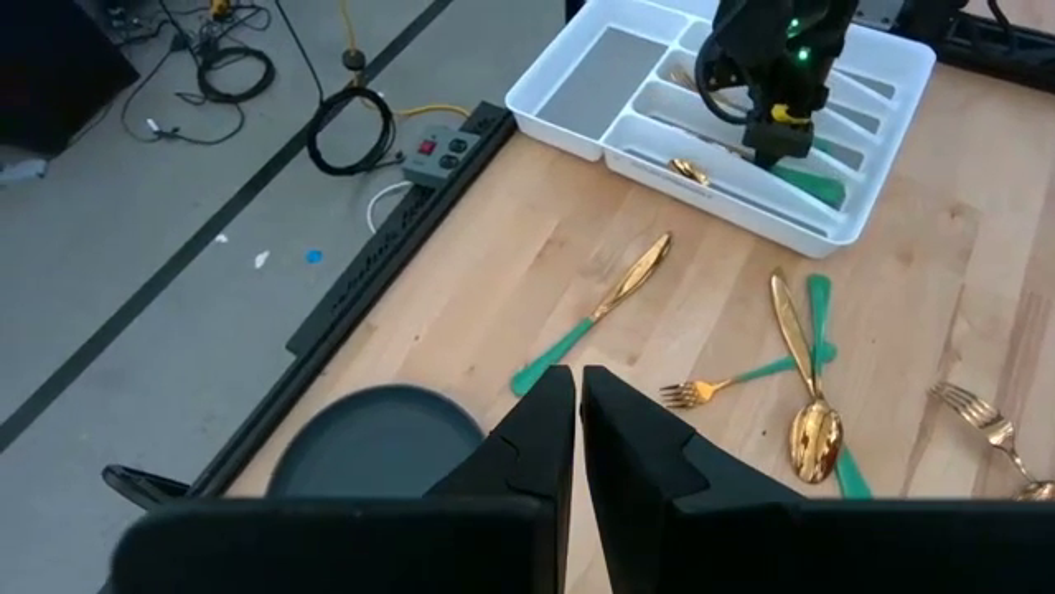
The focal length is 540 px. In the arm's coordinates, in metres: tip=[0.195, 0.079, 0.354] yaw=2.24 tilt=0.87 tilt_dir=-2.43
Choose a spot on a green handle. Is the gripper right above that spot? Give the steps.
Green handle: pixel (782, 365)
Where the gripper would land: (570, 550)
Error right in the picture ≈ 0.198 m
Error up in the picture ≈ 0.152 m
Picture right, in the arm's axes = (cos(yaw), sin(yaw)) = (cos(2.24), sin(2.24)) = (-0.620, 0.784)
Picture up, in the arm's axes = (-sin(yaw), cos(yaw)) = (-0.784, -0.620)
Move = error right * picture right + error up * picture up = 0.198 * (-0.620, 0.784) + 0.152 * (-0.784, -0.620) = (-0.242, 0.061) m
Target = tip + move = (0.195, 0.079) + (-0.242, 0.061) = (-0.047, 0.140) m
Length of the move = sqrt((-0.242)^2 + 0.061^2) = 0.250 m
Lined up (within 0.02 m)? 0.250 >= 0.02, so no
